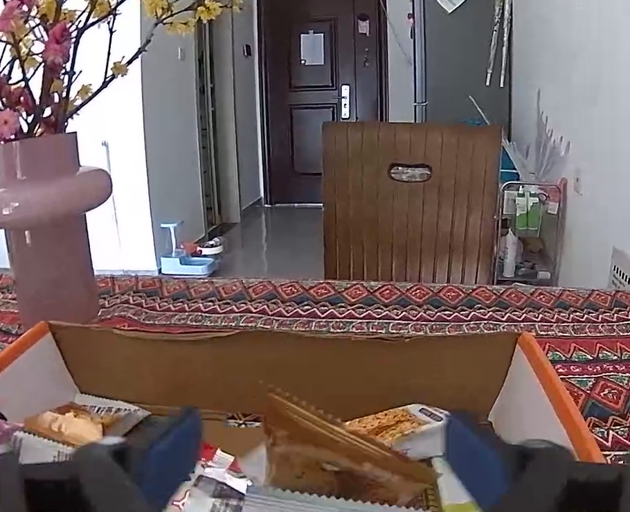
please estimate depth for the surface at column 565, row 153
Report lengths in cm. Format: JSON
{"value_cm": 180.4}
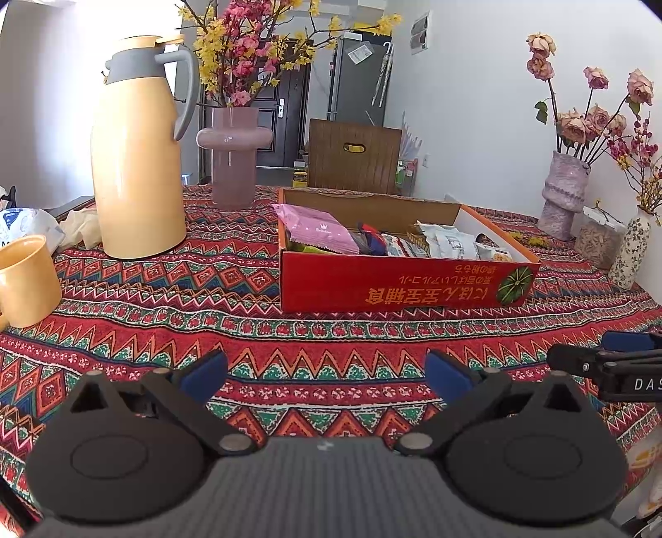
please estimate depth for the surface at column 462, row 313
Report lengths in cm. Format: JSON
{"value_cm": 34.1}
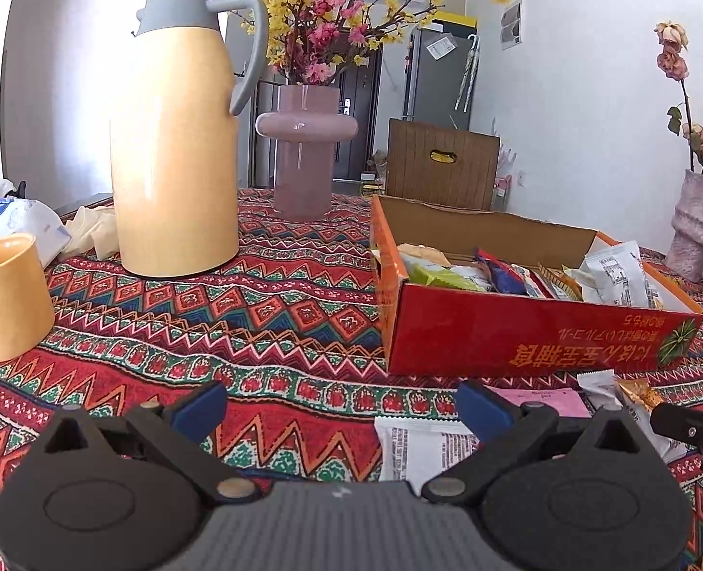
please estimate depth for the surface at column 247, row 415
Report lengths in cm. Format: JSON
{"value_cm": 19.0}
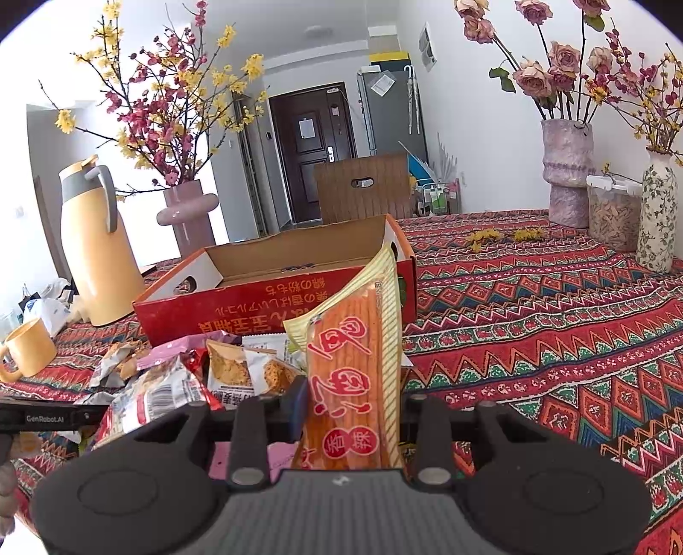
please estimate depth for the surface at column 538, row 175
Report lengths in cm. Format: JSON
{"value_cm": 89.1}
